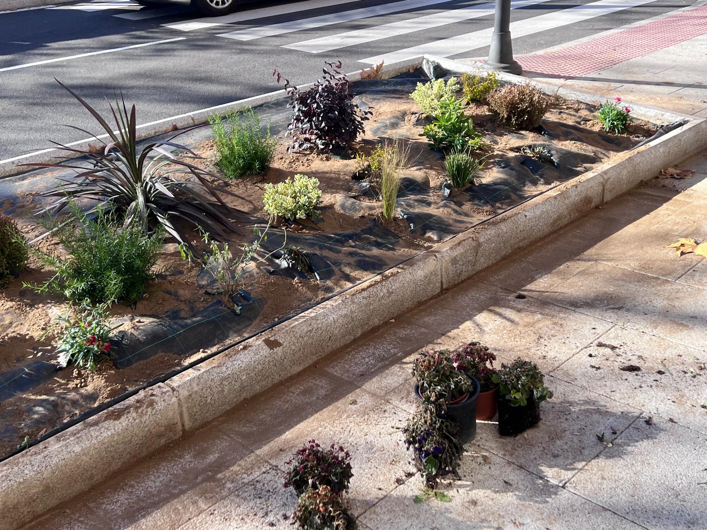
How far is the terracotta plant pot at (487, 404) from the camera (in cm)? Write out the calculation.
Opposite edges: (486, 390), (485, 420)
Physical span ≈ 15.2 cm
Apparent span = √((486 - 485)² + (420 - 390)²) = 30 px
Focal length ≈ 670 px
Depth = focal length × physical span / apparent span = 670 × 15.2 / 30 = 339.5 cm
